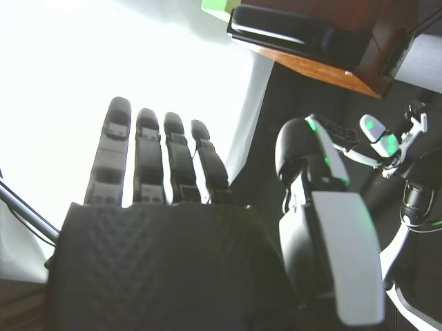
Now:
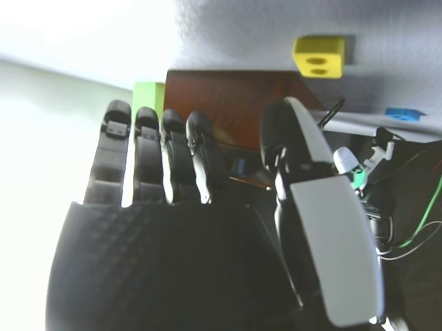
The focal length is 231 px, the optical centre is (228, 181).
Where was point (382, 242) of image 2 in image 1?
[417, 215]
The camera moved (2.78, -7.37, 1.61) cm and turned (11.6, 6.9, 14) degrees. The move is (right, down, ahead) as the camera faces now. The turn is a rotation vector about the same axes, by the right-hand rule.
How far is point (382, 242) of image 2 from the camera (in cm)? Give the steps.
In image 1: (417, 215)
Lens distortion: too large to triangulate
Estimated depth ~ 67.3 cm
